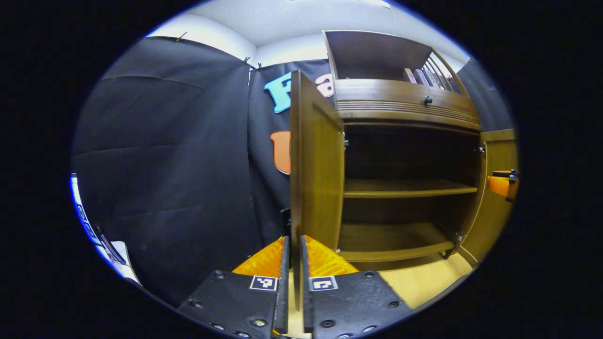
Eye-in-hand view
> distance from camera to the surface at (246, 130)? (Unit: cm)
78.9 cm or so.
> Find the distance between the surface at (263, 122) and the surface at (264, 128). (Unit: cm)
Approximately 4.0 cm.
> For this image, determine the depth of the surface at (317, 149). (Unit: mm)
142 mm, roughly.
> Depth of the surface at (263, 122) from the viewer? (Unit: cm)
Roughly 79.0 cm.
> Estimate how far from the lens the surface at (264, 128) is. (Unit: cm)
It's about 79.3 cm away.
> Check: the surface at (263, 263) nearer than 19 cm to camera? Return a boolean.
True
